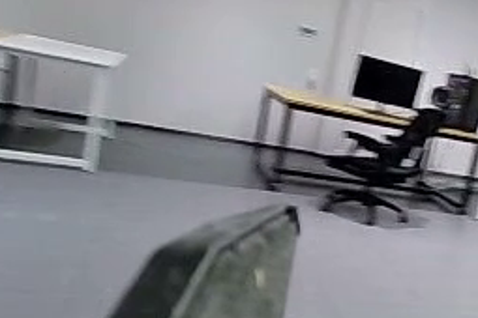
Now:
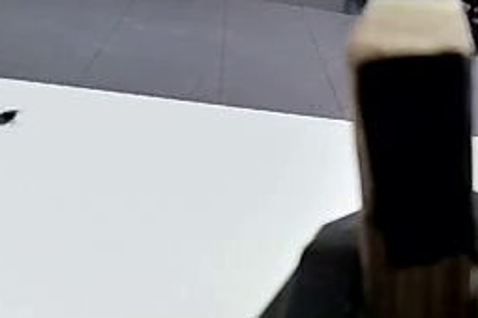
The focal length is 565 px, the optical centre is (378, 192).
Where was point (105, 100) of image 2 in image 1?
out of view
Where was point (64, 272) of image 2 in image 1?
out of view
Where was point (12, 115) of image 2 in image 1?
out of view
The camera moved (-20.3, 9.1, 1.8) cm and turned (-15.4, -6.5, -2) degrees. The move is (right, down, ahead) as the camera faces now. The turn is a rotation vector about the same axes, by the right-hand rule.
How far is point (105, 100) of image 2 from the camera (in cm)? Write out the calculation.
Match in image 1: out of view, so can't triangulate
Depth ~ 38.6 cm
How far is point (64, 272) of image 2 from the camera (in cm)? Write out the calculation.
Match in image 1: out of view, so can't triangulate
Depth ~ 24.3 cm
